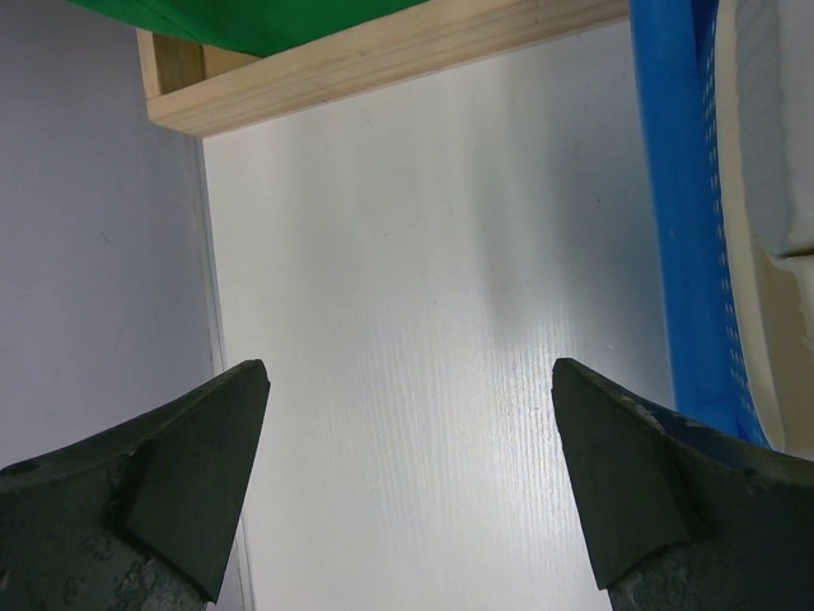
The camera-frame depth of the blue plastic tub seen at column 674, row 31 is 16.5 centimetres.
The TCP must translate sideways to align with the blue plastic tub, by 9.0 centimetres right.
